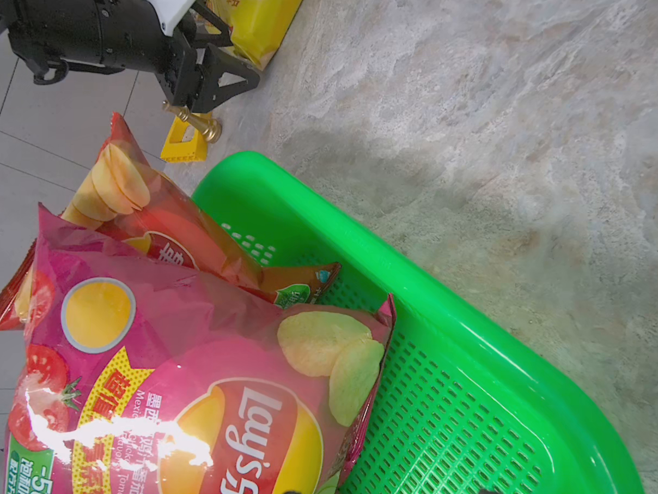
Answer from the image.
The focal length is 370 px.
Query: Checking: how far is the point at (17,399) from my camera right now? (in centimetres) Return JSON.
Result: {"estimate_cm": 22.3}
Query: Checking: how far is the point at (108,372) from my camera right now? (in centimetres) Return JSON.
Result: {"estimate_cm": 21.3}
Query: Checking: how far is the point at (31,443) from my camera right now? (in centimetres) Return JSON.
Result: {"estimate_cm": 21.4}
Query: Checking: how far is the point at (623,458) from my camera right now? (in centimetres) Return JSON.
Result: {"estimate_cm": 11.0}
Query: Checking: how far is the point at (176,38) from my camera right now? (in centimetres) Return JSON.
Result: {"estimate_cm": 43.3}
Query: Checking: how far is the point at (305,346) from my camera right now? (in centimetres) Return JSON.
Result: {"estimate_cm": 22.3}
